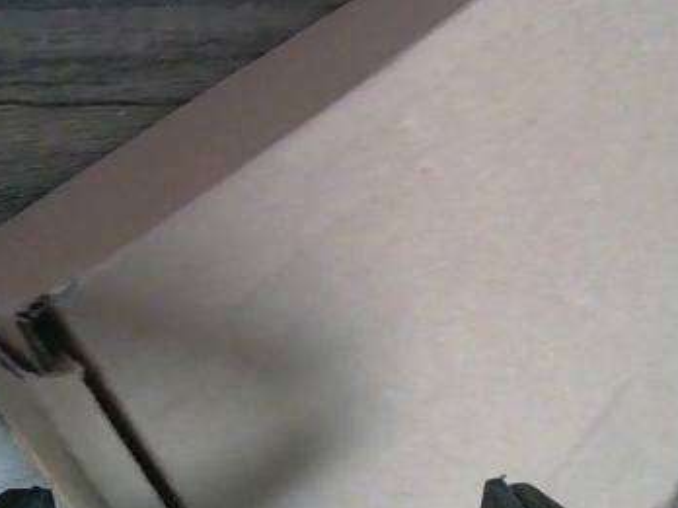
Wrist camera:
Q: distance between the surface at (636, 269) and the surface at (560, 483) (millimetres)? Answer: 46 mm
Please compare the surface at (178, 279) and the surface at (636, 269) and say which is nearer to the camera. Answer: The surface at (178, 279)
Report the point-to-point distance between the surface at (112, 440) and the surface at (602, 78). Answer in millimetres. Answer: 111 mm
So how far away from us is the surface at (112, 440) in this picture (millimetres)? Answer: 84 mm
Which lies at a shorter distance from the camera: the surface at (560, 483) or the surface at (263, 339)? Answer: The surface at (263, 339)
